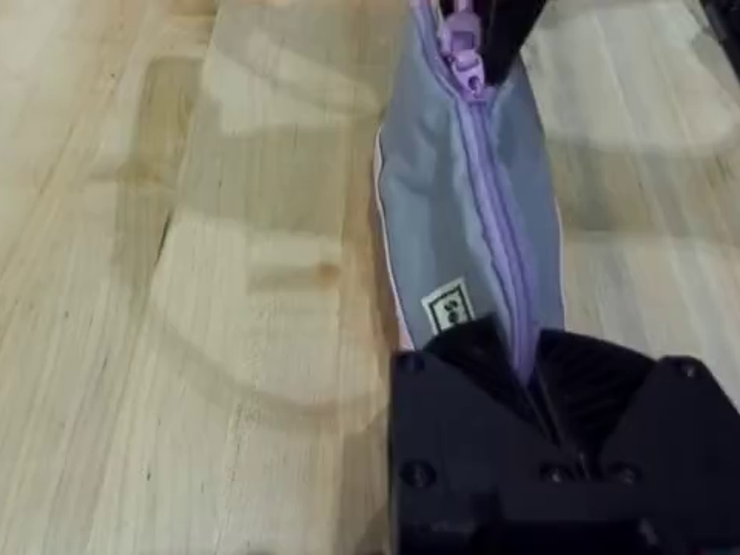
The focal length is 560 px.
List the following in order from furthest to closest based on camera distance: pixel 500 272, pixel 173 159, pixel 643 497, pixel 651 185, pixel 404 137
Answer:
pixel 651 185
pixel 173 159
pixel 404 137
pixel 500 272
pixel 643 497

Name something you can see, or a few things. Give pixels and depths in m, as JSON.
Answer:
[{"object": "pouch", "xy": [466, 232], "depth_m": 0.198}]

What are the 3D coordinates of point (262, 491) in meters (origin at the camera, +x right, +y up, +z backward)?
(-0.044, -0.089, -0.233)

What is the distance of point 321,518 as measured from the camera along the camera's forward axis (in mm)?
230

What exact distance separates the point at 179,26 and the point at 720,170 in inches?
14.16

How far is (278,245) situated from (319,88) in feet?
0.39

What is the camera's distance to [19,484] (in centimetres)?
22.5

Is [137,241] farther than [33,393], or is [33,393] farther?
[137,241]

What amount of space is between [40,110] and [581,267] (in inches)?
12.39

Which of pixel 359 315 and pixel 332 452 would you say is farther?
pixel 359 315

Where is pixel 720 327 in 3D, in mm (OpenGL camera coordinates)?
(188, -27, -297)

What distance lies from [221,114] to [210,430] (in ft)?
0.61

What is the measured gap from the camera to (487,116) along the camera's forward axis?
20.9 centimetres

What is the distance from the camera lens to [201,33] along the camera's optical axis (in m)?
0.37

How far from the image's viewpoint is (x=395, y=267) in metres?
0.23

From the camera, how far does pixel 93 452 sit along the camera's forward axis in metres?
0.23

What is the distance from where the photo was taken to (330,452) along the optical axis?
0.24 metres

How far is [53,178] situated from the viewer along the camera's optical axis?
0.30 meters
